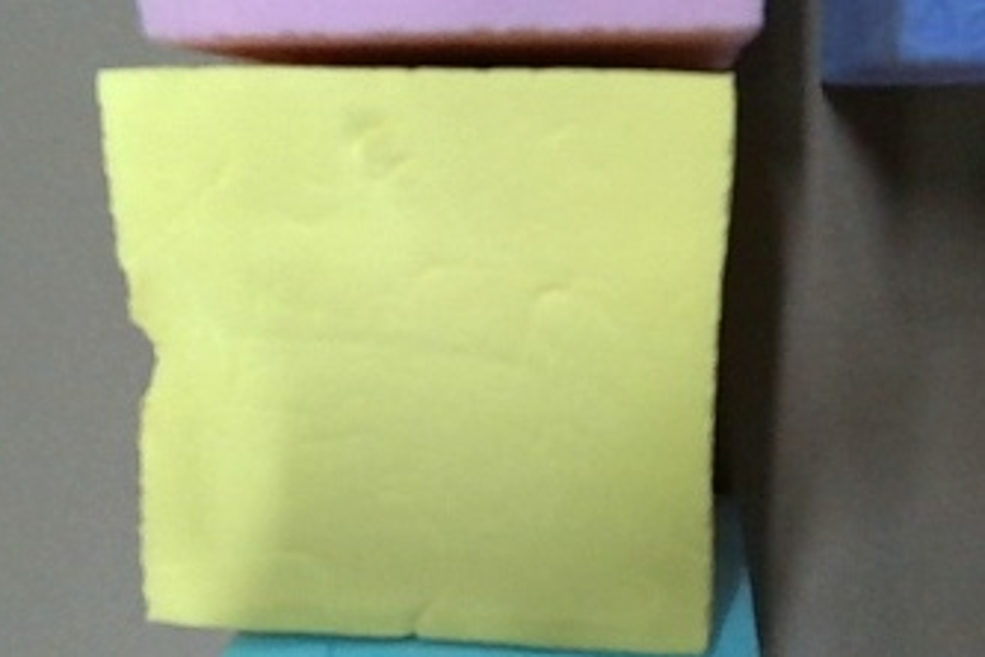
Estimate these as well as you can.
> open gripper how much for the yellow block?
5.6 cm.
> Let me know the depth of the yellow block.
11.3 cm.
